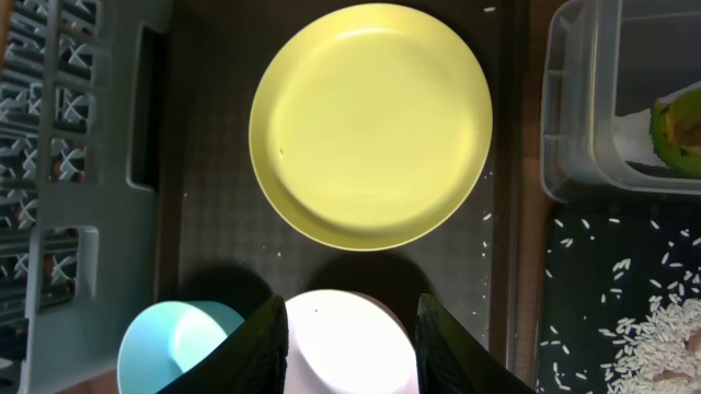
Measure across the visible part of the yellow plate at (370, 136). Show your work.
True size ≈ 18.6 cm
Edge pixels: (250, 127), (491, 127)
Size in the image = 491 - 250 = 241 px
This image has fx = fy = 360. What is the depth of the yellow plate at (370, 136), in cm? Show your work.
Distance from the camera = focal length * true size / size in the image = 360 * 18.6 / 241 = 27.8 cm
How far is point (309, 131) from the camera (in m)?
0.29
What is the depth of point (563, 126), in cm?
23.9
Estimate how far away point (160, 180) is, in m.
0.34
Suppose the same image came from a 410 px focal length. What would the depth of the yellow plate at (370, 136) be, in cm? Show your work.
Distance from the camera = focal length * true size / size in the image = 410 * 18.6 / 241 = 31.6 cm
